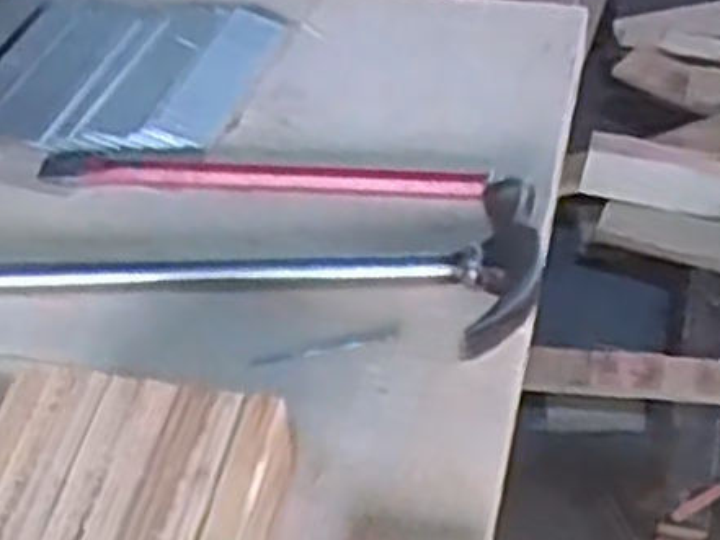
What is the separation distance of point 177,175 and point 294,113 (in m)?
0.077

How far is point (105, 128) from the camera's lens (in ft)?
2.198

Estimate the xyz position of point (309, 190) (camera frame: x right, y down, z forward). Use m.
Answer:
(-0.025, -0.041, 0.627)

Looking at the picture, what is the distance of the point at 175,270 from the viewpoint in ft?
1.943

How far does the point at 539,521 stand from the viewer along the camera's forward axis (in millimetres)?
1211

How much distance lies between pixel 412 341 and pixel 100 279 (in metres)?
0.155

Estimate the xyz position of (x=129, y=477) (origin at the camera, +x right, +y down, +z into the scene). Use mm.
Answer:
(-84, 76, 447)

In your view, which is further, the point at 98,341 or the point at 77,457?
the point at 98,341

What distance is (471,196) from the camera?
610 mm

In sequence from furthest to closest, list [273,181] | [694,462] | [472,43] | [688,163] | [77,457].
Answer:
[688,163] > [694,462] > [472,43] > [273,181] > [77,457]

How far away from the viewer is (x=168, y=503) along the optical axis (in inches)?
17.26

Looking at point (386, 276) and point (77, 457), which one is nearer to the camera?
point (77, 457)

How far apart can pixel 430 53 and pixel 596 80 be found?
966 mm

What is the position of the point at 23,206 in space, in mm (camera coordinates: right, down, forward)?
(-174, -32, 648)

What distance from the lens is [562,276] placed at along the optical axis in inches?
56.64

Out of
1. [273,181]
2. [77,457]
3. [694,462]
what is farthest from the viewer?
[694,462]

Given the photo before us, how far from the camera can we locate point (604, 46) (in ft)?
5.310

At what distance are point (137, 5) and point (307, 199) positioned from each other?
0.210 m

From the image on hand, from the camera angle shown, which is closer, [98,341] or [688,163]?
[98,341]

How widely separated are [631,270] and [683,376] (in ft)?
0.930

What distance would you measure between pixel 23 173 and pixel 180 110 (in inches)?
3.53

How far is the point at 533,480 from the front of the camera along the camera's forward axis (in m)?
1.231

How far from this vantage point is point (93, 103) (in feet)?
2.249
